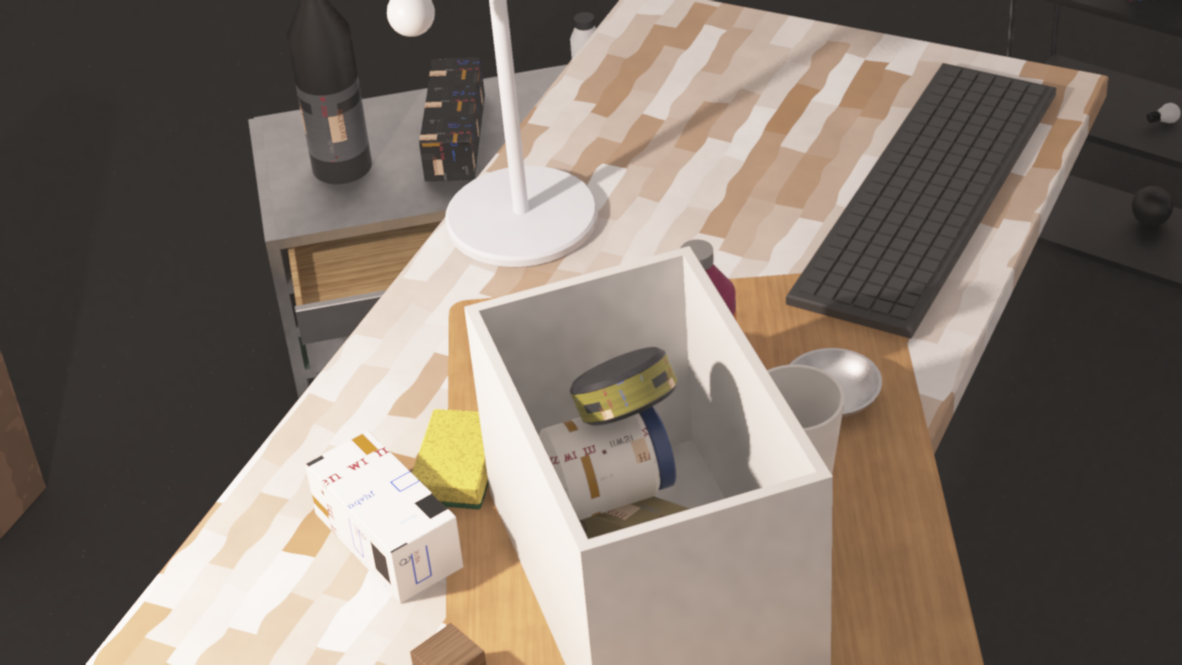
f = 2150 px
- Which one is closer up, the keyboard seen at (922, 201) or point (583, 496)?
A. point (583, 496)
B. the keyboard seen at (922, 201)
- A. point (583, 496)
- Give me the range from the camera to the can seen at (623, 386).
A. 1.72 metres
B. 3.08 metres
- A. 1.72 metres
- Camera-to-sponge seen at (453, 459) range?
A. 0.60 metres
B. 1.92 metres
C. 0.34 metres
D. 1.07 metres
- B. 1.92 metres
